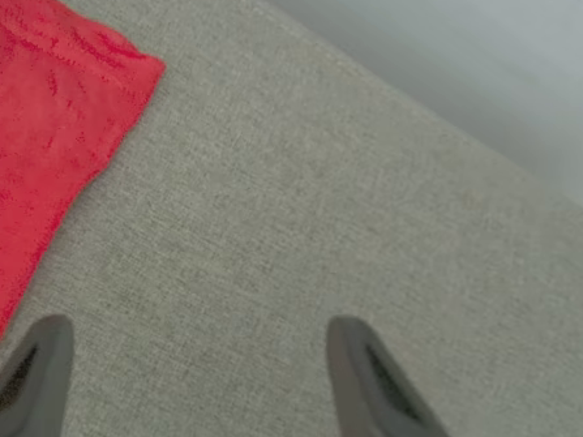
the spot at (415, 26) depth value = 0.46 m
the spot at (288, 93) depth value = 0.28 m
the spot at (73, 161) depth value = 0.23 m
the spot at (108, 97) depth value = 0.24 m
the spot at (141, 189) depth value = 0.24 m
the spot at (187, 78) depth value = 0.26 m
